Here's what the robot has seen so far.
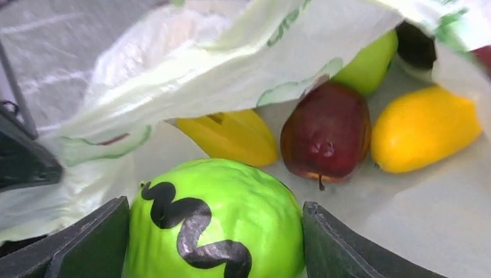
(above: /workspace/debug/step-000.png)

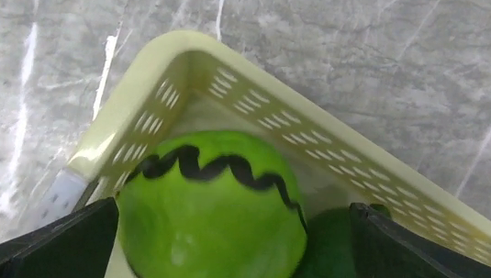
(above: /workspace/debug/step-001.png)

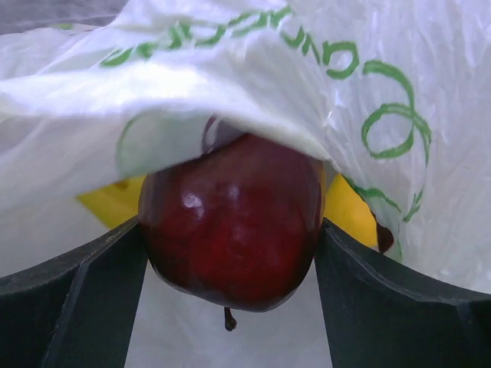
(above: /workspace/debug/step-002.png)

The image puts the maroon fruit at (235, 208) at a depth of 4.2 inches.
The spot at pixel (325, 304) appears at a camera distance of 4.9 inches.
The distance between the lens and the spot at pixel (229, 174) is 4.3 inches.
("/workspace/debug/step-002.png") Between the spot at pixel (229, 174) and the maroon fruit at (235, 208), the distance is 0.4 inches.
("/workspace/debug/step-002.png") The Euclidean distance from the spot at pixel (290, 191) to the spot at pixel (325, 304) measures 1.8 inches.
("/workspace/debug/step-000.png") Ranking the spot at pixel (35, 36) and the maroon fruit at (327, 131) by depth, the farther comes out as the spot at pixel (35, 36).
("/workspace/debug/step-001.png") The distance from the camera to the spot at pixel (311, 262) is 6.9 inches.
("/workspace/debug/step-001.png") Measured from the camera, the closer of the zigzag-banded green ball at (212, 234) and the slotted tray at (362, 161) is the zigzag-banded green ball.
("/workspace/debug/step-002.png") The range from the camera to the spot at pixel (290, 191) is 4.5 inches.
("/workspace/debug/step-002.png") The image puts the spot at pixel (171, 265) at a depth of 4.5 inches.
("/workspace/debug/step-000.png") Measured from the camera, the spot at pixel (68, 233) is 4.0 inches away.
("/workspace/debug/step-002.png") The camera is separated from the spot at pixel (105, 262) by 3.9 inches.
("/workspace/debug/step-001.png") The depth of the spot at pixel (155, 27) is 8.7 inches.
